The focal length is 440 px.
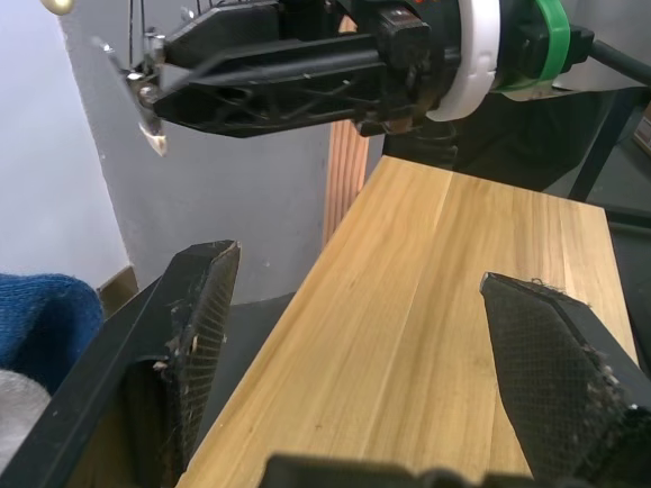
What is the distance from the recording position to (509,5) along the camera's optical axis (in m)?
0.14

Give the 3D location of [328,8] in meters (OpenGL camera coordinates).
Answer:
(0.001, 0.088, -0.163)

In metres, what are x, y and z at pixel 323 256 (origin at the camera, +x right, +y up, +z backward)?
(-0.003, -0.014, -0.475)

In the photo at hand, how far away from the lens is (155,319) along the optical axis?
65mm

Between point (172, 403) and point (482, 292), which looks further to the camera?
point (482, 292)

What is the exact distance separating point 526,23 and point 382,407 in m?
0.28

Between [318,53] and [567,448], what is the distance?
112 millimetres

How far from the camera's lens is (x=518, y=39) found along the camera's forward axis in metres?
0.14

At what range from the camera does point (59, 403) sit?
55 mm

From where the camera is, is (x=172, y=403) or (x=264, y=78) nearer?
(x=172, y=403)

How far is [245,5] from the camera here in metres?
0.16

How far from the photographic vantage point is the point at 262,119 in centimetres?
13.1

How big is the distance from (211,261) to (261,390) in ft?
0.96

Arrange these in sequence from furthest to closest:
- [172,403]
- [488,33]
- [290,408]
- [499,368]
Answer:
[290,408] → [488,33] → [499,368] → [172,403]

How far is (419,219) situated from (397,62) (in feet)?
1.33

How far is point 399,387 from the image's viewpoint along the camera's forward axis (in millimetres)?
345

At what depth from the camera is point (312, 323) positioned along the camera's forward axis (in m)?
0.40

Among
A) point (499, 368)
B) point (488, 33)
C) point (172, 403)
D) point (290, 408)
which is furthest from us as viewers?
point (290, 408)

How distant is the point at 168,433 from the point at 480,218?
51.2cm

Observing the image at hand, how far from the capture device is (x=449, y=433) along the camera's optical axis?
310 mm

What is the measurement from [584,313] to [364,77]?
9.1cm

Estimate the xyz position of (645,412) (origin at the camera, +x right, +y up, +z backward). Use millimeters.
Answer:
(43, -22, -57)

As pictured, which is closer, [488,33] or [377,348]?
[488,33]
